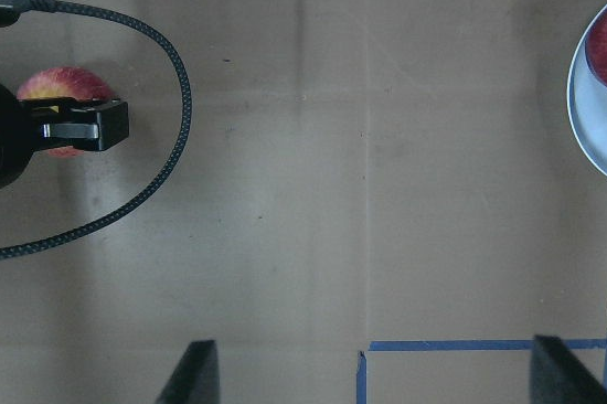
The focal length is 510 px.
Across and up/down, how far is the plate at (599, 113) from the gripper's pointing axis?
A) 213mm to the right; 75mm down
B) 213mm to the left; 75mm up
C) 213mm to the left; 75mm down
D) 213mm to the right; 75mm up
D)

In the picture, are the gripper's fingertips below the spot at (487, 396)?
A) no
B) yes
A)

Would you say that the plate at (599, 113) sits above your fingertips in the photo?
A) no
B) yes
B)

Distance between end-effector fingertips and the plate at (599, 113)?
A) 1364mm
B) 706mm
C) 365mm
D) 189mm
C)

